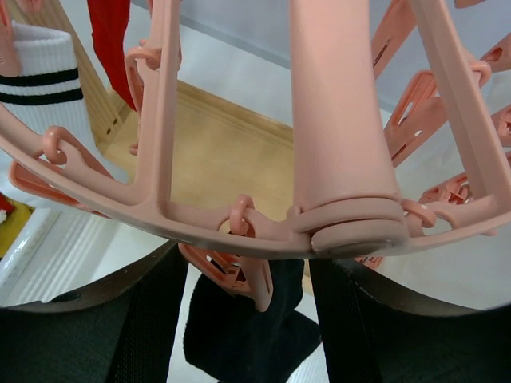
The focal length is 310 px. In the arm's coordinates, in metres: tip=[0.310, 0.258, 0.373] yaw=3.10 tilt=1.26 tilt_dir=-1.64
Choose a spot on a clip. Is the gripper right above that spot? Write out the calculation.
Clip: at (242, 281)
Going straight down, the gripper lands at: (224, 294)
Error right in the image ≈ -0.003 m
Error up in the image ≈ -0.022 m (measured in the arm's xy plane; from this camera angle, the point appears above the landing spot)
Image right, in the arm's axes = (cos(yaw), sin(yaw)) = (cos(3.10), sin(3.10)) = (-0.999, 0.042)
Image up, in the arm's axes = (-sin(yaw), cos(yaw)) = (-0.042, -0.999)
Move = error right × image right + error up × image up = -0.003 × (-0.999, 0.042) + (-0.022) × (-0.042, -0.999) = (0.004, 0.022) m
Goal = tip + move = (0.310, 0.258) + (0.004, 0.022) = (0.314, 0.280) m
Length of the move = √(0.004² + 0.022²) = 0.022 m
Lined up (within 0.02 m)? 0.022 ≥ 0.02, so no
